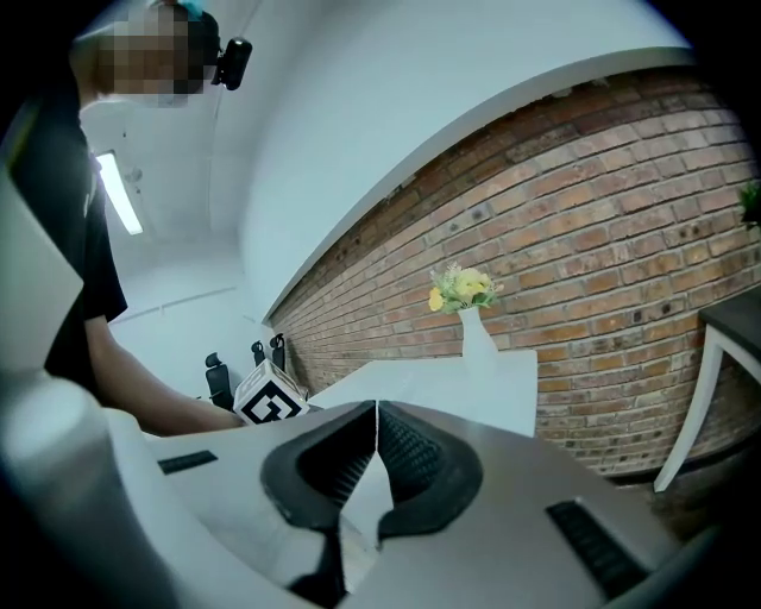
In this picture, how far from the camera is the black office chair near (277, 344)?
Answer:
1.897 m.
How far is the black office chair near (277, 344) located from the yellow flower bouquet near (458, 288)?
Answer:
2.077 m.
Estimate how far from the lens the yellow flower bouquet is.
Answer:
0.431 m.
